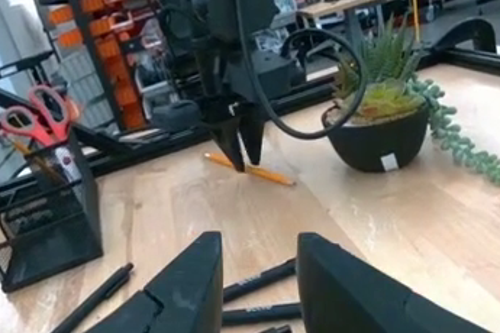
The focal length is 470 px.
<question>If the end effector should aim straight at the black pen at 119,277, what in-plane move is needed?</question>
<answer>9.5 centimeters left, 17.8 centimeters down</answer>
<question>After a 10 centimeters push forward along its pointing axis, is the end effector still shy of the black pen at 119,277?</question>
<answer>yes</answer>
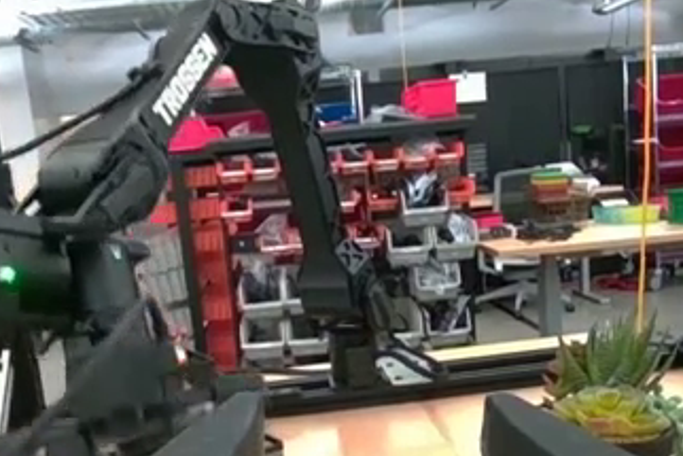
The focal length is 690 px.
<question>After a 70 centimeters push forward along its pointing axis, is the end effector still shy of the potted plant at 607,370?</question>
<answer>no</answer>
